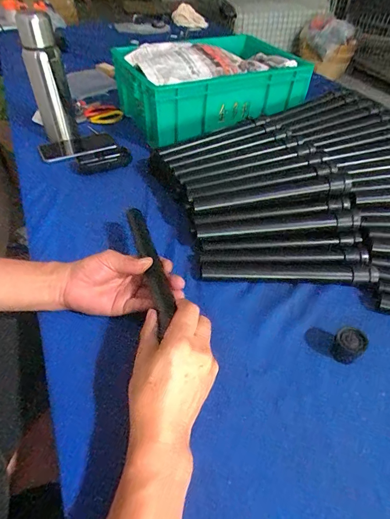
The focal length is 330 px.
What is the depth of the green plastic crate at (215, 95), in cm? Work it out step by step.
Edges: (118, 97), (312, 74)
True size ≈ 46.7 cm
Size in pixels = √((312 - 118)² + (97 - 74)²) = 195 px
Distance = focal length × true size / size in pixels = 330 × 46.7 / 195 = 79.0 cm
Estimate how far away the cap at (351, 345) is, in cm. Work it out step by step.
Edges: (331, 345), (368, 345)
True size ≈ 4.3 cm
Size in pixels = 368 - 331 = 37 px
Distance = focal length × true size / size in pixels = 330 × 4.3 / 37 = 38.4 cm
